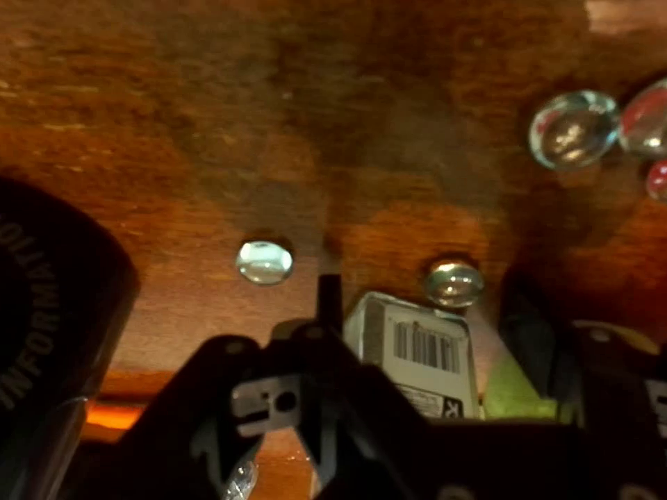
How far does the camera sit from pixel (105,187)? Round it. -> around 15cm
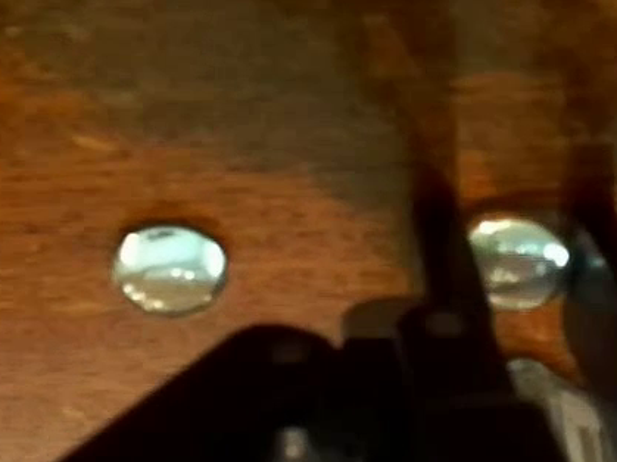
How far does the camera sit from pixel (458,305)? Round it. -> around 13cm
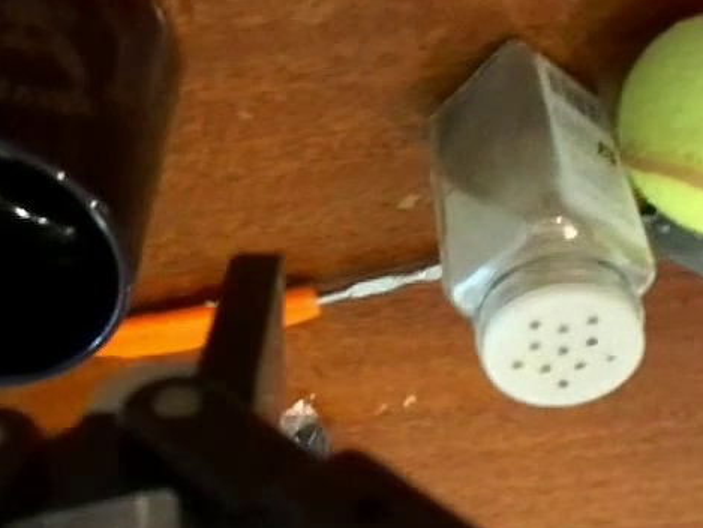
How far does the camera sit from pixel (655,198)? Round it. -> around 31cm
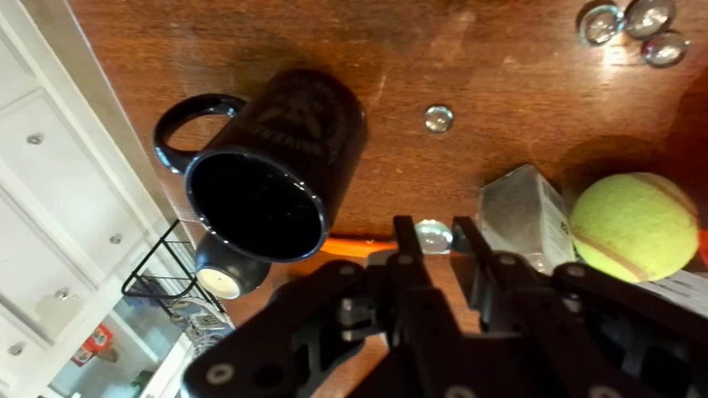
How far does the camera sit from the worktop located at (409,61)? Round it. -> around 24cm
